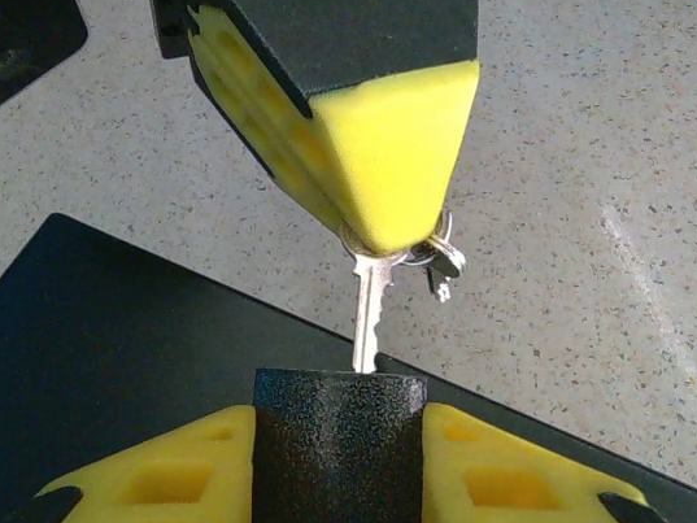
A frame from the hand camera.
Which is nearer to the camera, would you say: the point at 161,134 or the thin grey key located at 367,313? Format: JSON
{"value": "thin grey key located at 367,313"}
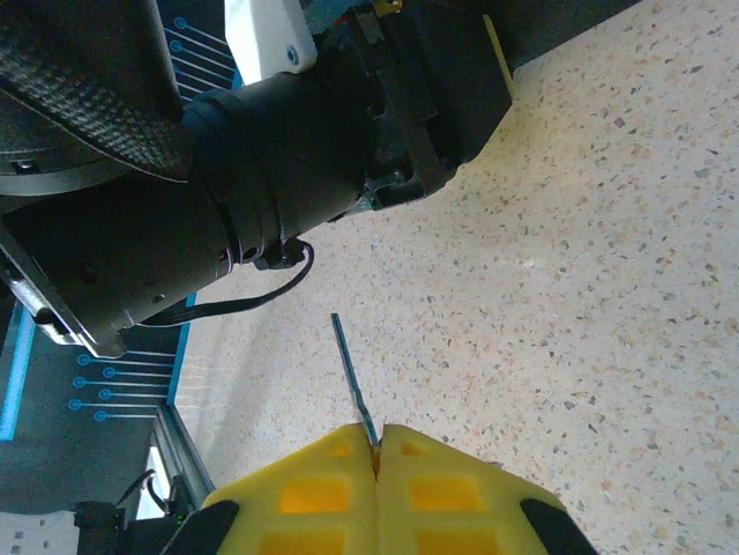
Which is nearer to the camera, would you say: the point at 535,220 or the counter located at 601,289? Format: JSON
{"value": "counter located at 601,289"}
